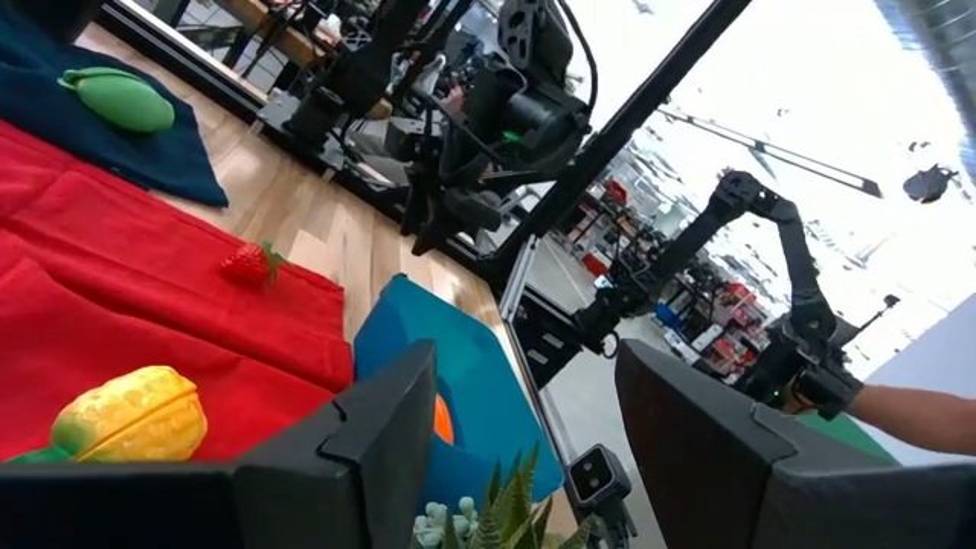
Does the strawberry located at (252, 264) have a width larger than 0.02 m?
yes
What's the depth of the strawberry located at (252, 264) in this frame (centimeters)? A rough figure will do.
around 39 cm
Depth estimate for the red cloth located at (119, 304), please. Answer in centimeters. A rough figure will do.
around 28 cm
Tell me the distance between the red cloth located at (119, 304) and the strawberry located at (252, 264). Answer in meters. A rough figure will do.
around 0.11 m
